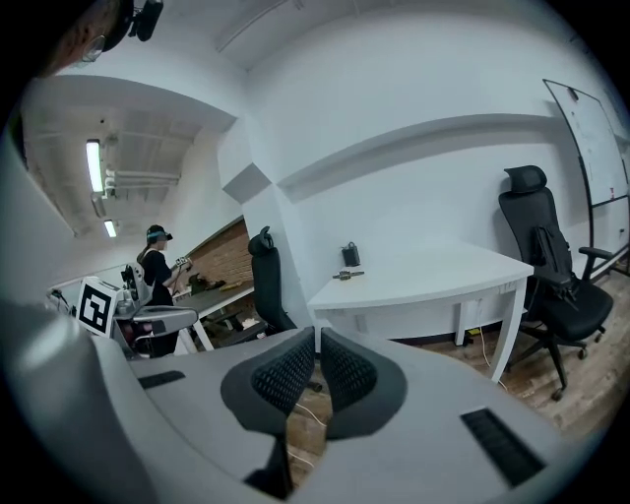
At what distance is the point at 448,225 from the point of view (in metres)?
0.811

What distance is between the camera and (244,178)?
107.0 cm

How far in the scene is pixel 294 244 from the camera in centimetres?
119.7

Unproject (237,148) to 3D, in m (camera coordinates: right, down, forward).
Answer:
(-0.652, -0.876, 1.005)

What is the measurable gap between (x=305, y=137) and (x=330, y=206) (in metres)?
0.571

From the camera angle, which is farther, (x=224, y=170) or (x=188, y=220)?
(x=188, y=220)

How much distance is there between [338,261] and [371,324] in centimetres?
63.6

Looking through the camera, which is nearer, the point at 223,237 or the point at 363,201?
the point at 363,201

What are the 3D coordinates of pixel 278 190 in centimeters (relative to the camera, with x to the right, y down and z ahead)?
(-31.1, -51.6, 115.2)

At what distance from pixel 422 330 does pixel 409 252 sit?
69.0 centimetres

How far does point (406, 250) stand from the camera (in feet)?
3.159

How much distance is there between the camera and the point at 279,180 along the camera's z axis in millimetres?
1116

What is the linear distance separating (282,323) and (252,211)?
97.4 centimetres

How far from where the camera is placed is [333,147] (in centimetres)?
89.0

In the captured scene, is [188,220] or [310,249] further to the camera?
[188,220]

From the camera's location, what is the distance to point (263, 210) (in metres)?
1.201

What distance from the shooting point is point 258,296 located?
1197mm

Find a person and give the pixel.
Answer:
(157, 270)
